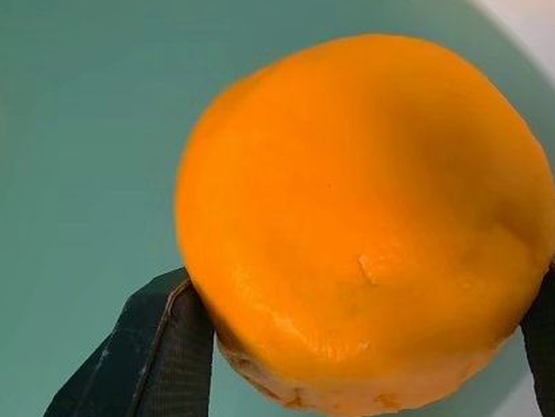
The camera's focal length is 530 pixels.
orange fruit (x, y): (x=368, y=222)
